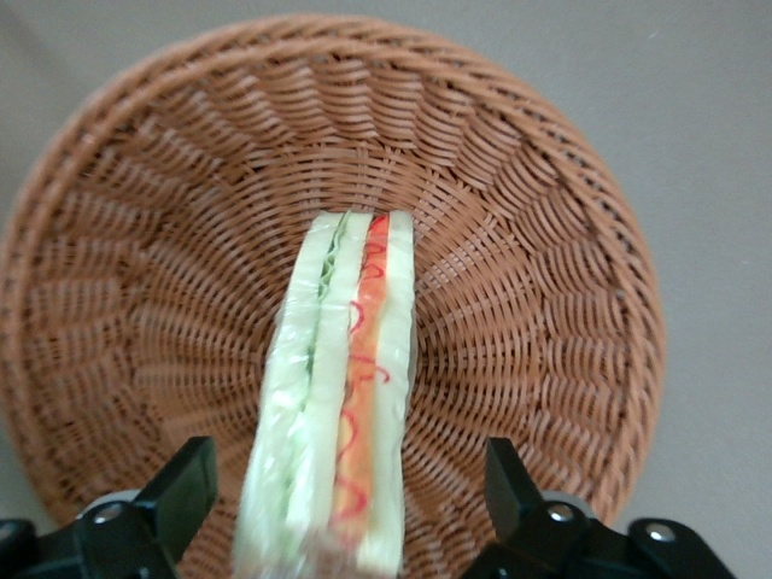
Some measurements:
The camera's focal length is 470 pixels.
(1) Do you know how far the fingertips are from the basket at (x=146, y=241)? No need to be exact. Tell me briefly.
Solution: That's about 6 inches.
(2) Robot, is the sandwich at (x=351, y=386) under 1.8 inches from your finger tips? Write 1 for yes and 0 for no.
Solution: 1
